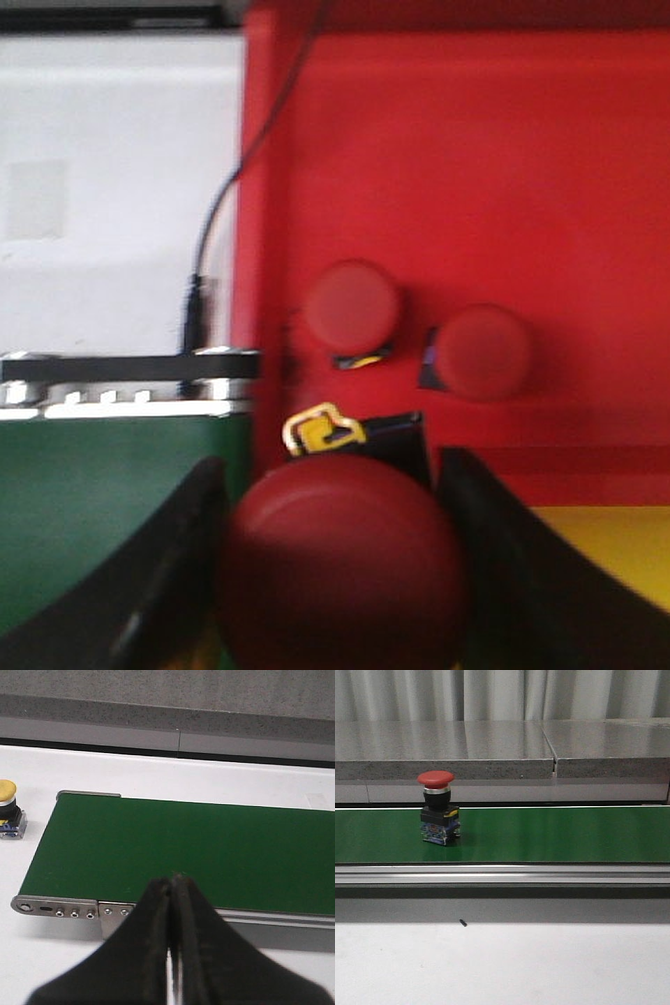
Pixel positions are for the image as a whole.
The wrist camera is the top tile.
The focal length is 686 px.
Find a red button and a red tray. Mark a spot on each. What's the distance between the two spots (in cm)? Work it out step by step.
Red button: at (343, 578), depth ≈ 9.1 cm
Red tray: at (666, 166), depth ≈ 34.5 cm
Difference across the image ≈ 19.9 cm
Depth difference = 34.5 − 9.1 = 25.4 cm
Straight-line distance = √(difference across the image² + depth difference²) = √(19.9² + 25.4²) = 32.3 cm
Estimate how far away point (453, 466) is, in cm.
10.5
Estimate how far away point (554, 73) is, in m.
0.354
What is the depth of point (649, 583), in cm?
31.9
